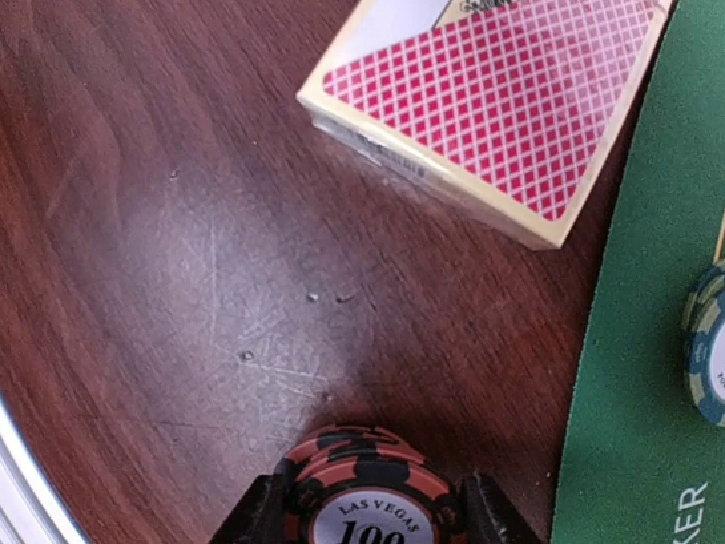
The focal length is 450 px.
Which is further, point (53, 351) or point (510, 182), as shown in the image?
point (53, 351)

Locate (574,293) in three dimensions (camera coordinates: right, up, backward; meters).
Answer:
(0.053, -0.006, -0.105)

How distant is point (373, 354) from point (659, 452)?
3.42 inches

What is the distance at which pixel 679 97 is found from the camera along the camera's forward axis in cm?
9.7

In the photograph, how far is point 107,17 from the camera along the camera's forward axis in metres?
0.116

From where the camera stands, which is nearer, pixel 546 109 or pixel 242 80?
pixel 546 109

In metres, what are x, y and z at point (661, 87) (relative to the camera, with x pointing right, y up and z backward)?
(0.082, 0.050, -0.098)

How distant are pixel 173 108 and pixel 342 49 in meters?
0.055

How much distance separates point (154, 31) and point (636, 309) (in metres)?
0.158

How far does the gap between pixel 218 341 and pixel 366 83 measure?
7.4 cm

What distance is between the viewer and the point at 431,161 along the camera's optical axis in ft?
0.290

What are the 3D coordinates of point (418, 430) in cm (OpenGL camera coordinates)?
(1.4, -4.0, -11.0)

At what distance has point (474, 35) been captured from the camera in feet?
0.281

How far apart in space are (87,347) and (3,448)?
0.230 feet

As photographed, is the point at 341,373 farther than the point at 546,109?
Yes

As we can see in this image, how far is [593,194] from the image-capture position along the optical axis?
104 mm

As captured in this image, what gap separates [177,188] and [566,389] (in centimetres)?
11.6

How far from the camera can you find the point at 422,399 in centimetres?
11.0

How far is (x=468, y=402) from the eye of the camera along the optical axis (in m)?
0.109

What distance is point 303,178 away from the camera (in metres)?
0.111

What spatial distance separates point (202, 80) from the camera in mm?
113
